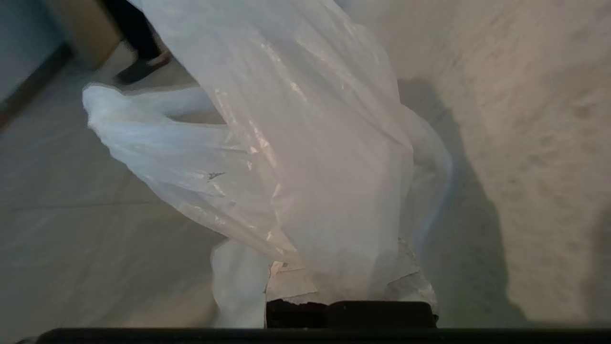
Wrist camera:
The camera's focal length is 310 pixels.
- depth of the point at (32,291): 77.7 centimetres
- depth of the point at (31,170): 106.8 centimetres
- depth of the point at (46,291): 77.7 centimetres
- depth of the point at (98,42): 150.0 centimetres
